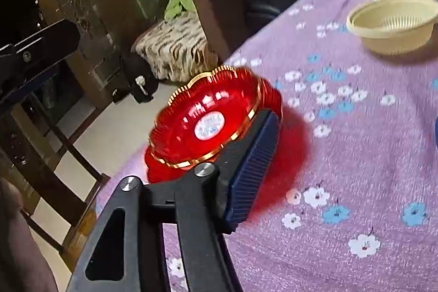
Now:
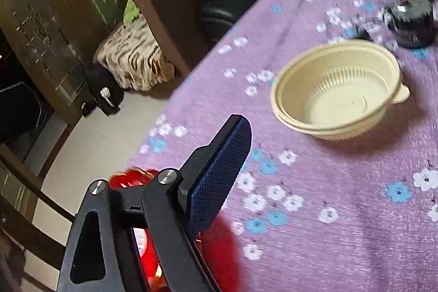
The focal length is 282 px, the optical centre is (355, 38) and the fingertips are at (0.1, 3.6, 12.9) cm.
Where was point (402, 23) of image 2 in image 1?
out of view
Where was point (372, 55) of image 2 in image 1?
[419, 4]
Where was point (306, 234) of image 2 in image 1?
[370, 114]
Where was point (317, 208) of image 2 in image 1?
[379, 96]
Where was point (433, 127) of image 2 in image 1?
out of view
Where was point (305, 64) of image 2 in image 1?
[369, 10]
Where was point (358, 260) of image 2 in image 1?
[412, 126]
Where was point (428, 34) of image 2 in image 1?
out of view
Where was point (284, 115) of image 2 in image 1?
[357, 28]
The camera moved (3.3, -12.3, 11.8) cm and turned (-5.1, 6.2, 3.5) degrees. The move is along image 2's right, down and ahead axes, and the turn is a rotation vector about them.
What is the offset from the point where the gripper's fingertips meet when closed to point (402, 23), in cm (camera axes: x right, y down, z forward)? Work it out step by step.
Same point in image 1: out of view, so can't triangulate
Estimated depth ≈ 36.8 cm
Right of the camera = (x − centre x) × depth / focal length = (402 − 355) × 36.8 / 282 = 6.1 cm
Down from the camera = (y − centre y) × depth / focal length = (23 − 38) × 36.8 / 282 = -2.0 cm
Offset = (right, down, depth) − fingertips = (6.1, -2.0, 36.8) − (0.1, 3.6, 12.9) = (6.0, -5.6, 23.9) cm
Is that point where the fingertips would close? no
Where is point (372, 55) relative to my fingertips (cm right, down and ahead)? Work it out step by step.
Same point in image 1: (419, 4)
Lens distortion: small
Without the rotation = (419, 4) rotated by (5.1, -6.2, -3.5) degrees = (385, -24)
Shift in y = -24 − 55 = -79 px
Pixels from centre = -24 − 38 = -62 px
Depth = (focal length × move down − pixels from centre × move ahead) / shift = (282 × (-12.3) − (-62) × 11.8) / (-79) = (-3468.6 − (-731.6)) / (-79) = -2737 / (-79) = 34.6 cm
Right of the camera = (x − centre x) × depth / focal length = (372 − 355) × 34.6 / 282 = 2.1 cm
Down from the camera = (y − centre y) × depth / focal length = (55 − 38) × 34.6 / 282 = 2.1 cm
Offset = (right, down, depth) − fingertips = (2.1, 2.1, 34.6) − (0.1, 3.6, 12.9) = (2.0, -1.5, 21.7) cm
Is that point where the fingertips would close? no
